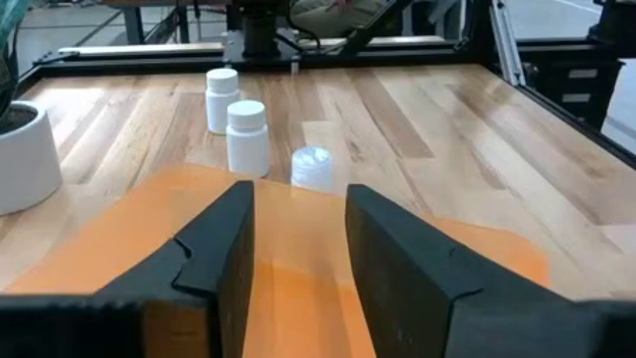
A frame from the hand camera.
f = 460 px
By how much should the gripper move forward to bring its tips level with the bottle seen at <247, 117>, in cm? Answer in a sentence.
Along where the gripper points, the separation between its tips and the bottle seen at <247, 117> is 31 cm.
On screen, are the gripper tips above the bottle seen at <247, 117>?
No.
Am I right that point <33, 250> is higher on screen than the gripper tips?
No.
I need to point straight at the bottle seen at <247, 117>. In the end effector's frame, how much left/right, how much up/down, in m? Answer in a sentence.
It's 0.03 m left and 0.08 m down in the gripper's frame.
